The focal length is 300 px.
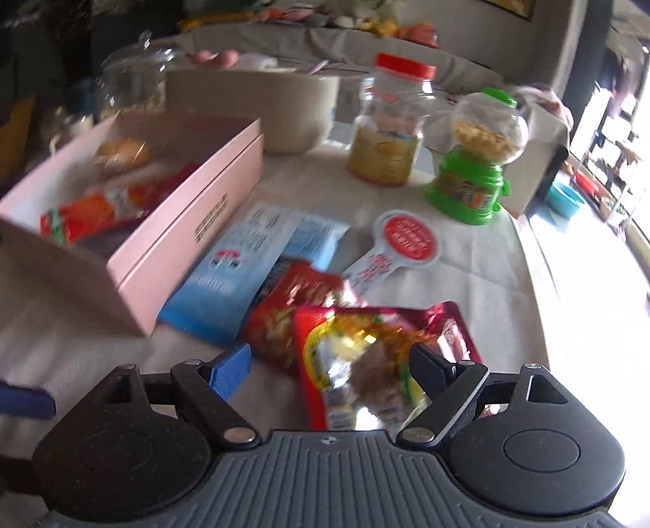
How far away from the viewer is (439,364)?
0.335 ft

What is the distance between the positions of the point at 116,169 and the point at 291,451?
0.295 m

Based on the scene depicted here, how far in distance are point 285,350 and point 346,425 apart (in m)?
0.050

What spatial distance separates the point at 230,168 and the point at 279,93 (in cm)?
12.3

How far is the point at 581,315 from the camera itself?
1.019m

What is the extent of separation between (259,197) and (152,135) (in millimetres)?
147

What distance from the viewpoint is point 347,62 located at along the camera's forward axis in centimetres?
153.7

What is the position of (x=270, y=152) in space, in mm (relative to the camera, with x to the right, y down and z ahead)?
(-70, -145, 334)

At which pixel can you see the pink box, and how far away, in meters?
(170,260), 0.179 meters

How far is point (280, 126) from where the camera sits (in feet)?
1.013

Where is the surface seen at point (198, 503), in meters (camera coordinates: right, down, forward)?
(-0.021, 0.036, 0.034)

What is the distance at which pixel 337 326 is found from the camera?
168 mm

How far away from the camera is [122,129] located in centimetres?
25.7

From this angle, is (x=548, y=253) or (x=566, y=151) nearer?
(x=566, y=151)

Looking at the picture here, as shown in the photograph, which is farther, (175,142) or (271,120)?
(271,120)

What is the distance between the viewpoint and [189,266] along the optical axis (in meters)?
0.205

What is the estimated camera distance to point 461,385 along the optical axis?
76mm

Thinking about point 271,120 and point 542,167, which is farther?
point 542,167

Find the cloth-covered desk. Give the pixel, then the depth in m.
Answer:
[507, 291], 0.234 m
